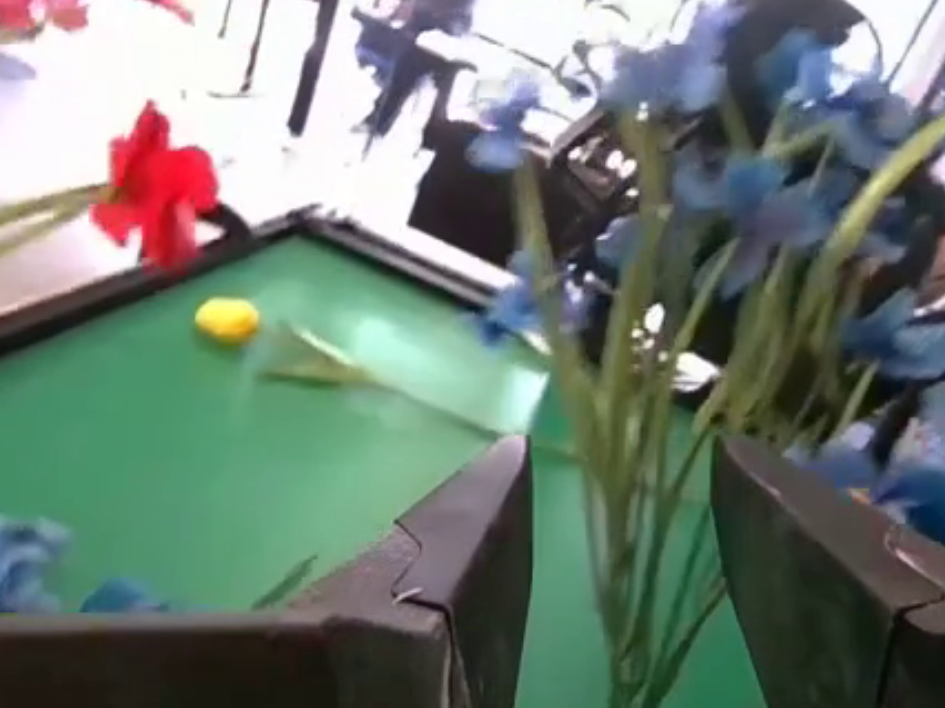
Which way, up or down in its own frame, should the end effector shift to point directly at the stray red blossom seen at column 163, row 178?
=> up
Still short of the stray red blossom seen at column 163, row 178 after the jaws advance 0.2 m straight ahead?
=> no
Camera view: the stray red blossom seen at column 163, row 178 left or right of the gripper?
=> left
